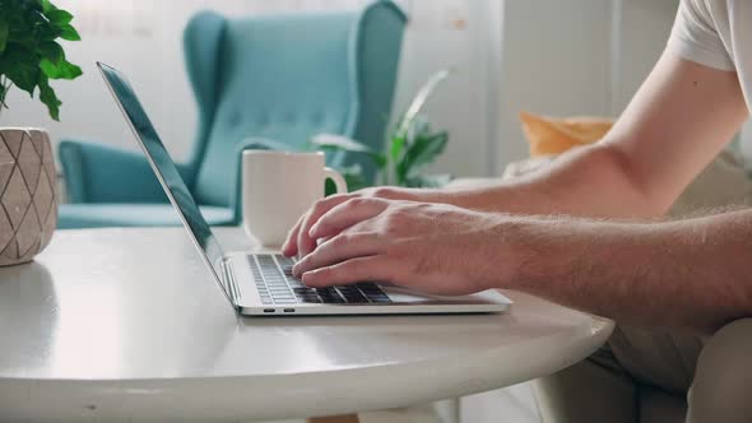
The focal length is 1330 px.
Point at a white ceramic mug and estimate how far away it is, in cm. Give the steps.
Position in the image: (282, 191)
Edges: (245, 227), (323, 153)
Size in the image = sqrt((323 - 245)^2 + (227 - 153)^2) = 108 px
Actual size ≈ 11.2 cm
Depth = focal length * actual size / size in the image = 1330 * 11.2 / 108 = 137.9 cm
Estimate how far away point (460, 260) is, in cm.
99.7
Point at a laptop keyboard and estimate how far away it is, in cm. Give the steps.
Position in the image: (300, 293)
Edges: (251, 270), (389, 302)
Size in the image = sqrt((389 - 251)^2 + (302 - 270)^2) = 142 px
Actual size ≈ 11.1 cm
Depth = focal length * actual size / size in the image = 1330 * 11.1 / 142 = 104.0 cm
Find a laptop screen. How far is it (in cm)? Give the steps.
Position in the image: (166, 172)
Edges: (100, 63), (230, 300)
Size in the image = sqrt((230 - 100)^2 + (300 - 63)^2) = 270 px
Actual size ≈ 21.6 cm
Depth = focal length * actual size / size in the image = 1330 * 21.6 / 270 = 106.4 cm
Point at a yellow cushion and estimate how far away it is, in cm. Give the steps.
Position in the image: (561, 133)
Edges: (525, 135), (609, 129)
Size in the image = sqrt((609 - 525)^2 + (135 - 129)^2) = 84 px
Actual size ≈ 15.5 cm
Depth = focal length * actual size / size in the image = 1330 * 15.5 / 84 = 245.4 cm
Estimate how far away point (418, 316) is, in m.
0.982
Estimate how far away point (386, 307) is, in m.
0.983
